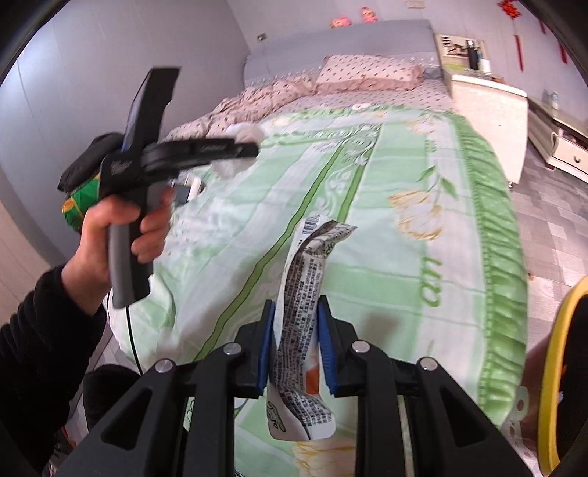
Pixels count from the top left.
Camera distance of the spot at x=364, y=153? Roughly 19 inches.
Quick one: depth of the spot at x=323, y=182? Roughly 18 inches.
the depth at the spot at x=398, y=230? Roughly 12 inches.
